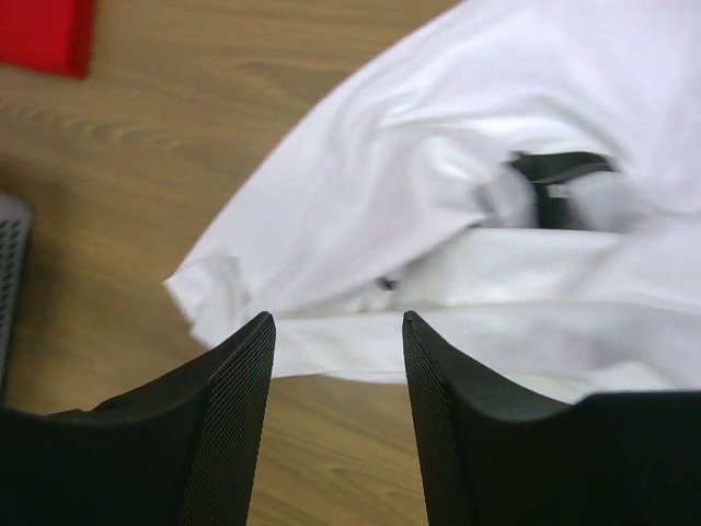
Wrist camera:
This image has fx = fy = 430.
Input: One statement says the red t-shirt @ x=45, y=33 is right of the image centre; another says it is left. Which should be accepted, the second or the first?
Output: The second
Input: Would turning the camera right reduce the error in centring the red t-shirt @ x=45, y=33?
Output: No
